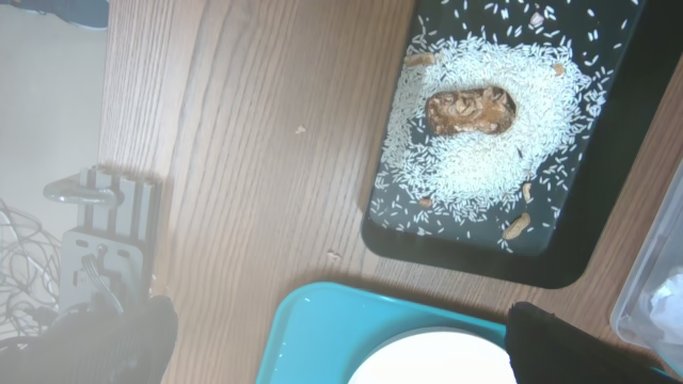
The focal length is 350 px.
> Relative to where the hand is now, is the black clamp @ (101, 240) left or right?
Left.
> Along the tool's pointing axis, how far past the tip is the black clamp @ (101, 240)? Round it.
Approximately 17cm.
